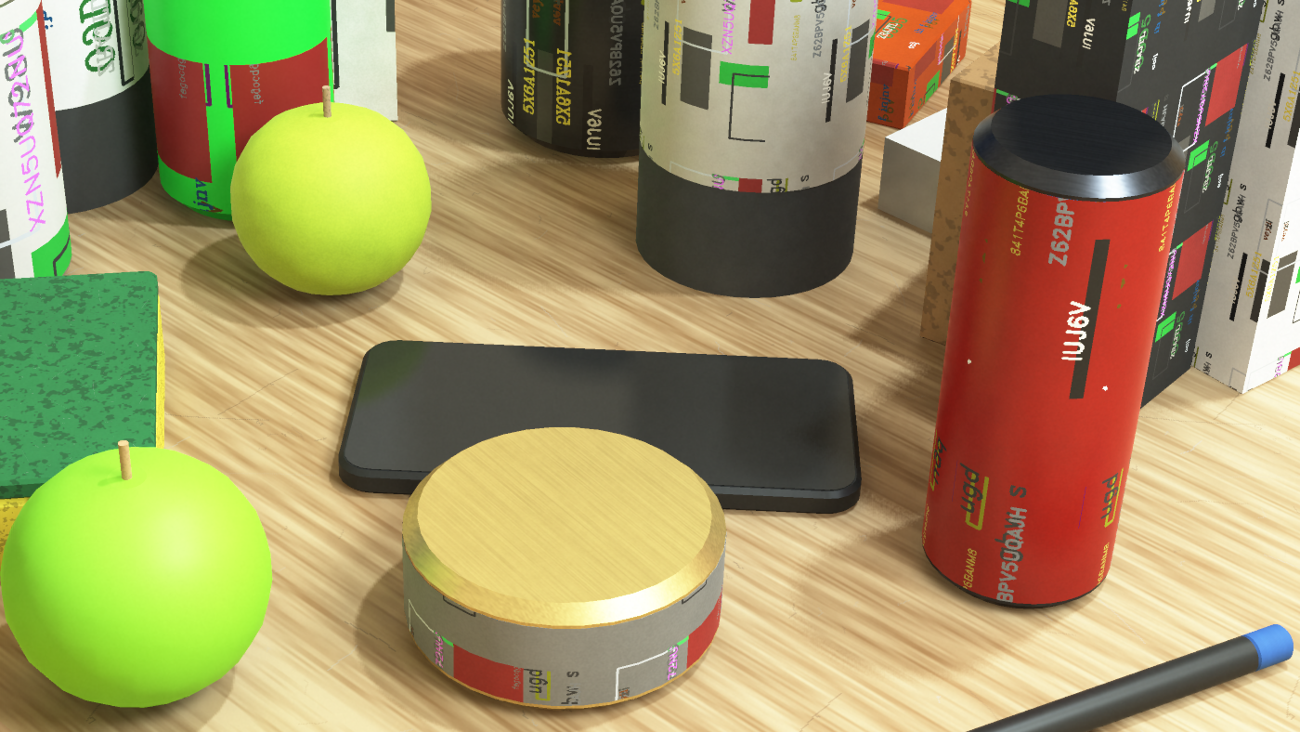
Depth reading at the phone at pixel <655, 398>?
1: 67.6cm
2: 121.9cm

1: 67.6cm

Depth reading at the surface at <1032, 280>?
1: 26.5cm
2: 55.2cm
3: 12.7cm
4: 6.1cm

2: 55.2cm

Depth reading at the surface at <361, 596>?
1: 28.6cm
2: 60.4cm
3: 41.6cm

2: 60.4cm

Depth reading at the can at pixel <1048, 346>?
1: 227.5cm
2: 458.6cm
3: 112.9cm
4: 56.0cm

4: 56.0cm

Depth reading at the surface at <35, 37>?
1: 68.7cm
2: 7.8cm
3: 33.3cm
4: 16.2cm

1: 68.7cm

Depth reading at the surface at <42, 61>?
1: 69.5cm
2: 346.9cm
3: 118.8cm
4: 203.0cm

1: 69.5cm

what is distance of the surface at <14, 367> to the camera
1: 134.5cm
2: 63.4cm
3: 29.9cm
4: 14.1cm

2: 63.4cm

